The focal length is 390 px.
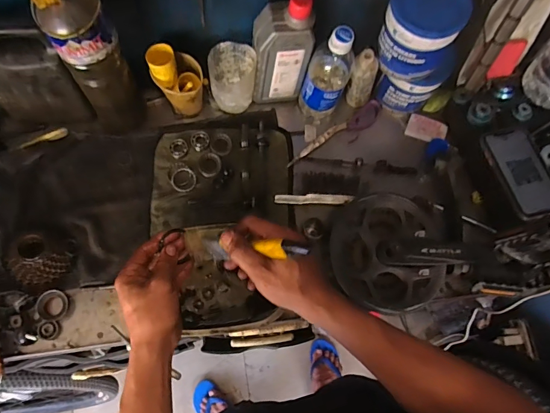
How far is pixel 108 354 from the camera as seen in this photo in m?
0.579

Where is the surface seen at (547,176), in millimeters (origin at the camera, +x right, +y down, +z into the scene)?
(406, -40, 632)

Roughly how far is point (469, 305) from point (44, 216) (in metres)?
1.069

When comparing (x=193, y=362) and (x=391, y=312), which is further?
(x=193, y=362)

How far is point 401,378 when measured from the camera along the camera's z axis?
38.2 centimetres

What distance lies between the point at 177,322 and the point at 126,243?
0.207m

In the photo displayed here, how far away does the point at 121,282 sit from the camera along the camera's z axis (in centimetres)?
42.2

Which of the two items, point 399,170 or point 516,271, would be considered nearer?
point 516,271

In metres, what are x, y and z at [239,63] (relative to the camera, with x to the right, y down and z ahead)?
(-0.060, -0.221, 0.649)

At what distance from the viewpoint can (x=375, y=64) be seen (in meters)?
0.621

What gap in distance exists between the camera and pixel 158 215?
602 millimetres

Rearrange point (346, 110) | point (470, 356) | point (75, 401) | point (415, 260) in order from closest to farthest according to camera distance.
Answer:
point (415, 260), point (346, 110), point (470, 356), point (75, 401)

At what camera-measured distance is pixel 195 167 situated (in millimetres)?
639

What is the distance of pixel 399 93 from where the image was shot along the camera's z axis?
682mm

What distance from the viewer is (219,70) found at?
0.650 m

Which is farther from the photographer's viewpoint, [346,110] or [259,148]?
[346,110]

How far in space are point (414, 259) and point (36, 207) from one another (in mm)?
576

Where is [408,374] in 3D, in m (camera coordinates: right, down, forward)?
(0.130, 0.167, 0.379)

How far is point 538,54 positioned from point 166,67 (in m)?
0.572

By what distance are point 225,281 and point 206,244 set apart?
0.371 feet

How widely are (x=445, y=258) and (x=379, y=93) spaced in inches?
11.88

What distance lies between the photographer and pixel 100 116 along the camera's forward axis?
0.630m

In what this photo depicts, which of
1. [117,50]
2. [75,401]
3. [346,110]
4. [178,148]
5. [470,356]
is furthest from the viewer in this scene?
[75,401]
